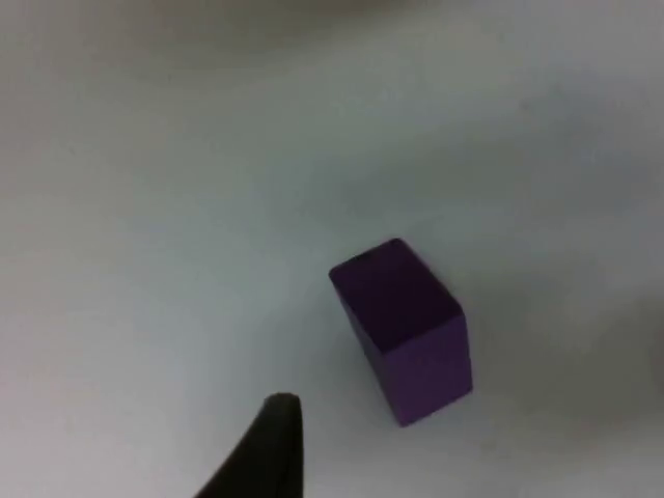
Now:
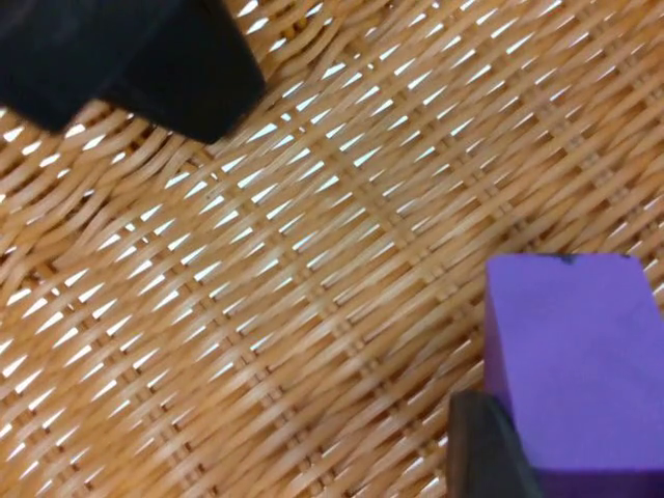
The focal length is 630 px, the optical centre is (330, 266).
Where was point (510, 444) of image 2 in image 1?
on the gripper
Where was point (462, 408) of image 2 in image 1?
on the gripper
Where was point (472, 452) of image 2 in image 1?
on the gripper
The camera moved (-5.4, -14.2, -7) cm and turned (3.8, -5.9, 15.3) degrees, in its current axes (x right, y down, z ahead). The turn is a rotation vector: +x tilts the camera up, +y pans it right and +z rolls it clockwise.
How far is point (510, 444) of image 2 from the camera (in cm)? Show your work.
Match in image 1: it moves with the camera, so can't triangulate
Depth ≈ 9.3 cm
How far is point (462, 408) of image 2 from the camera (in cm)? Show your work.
Match in image 1: it moves with the camera, so can't triangulate
Depth ≈ 10.8 cm
